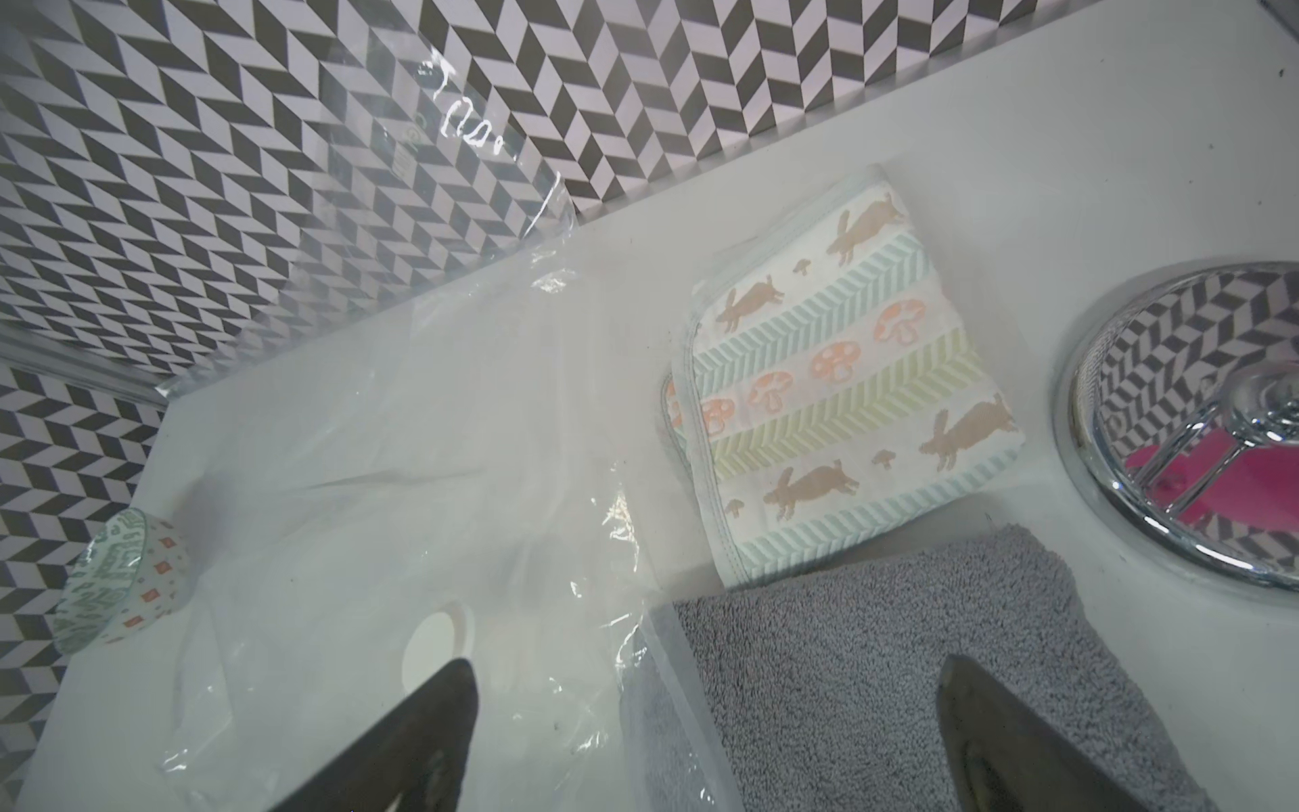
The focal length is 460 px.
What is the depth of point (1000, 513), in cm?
23.4
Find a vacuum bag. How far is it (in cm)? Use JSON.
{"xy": [388, 492], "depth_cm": 39.4}
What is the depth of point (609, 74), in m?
0.347
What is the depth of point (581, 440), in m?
0.339
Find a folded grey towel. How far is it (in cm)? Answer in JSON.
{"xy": [844, 668], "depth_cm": 19.6}
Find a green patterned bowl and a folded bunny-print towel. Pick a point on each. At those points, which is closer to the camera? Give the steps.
Green patterned bowl: at (120, 584), depth ≈ 41.2 cm
Folded bunny-print towel: at (844, 394), depth ≈ 25.1 cm
Depths: 25.1 < 41.2
Answer: folded bunny-print towel
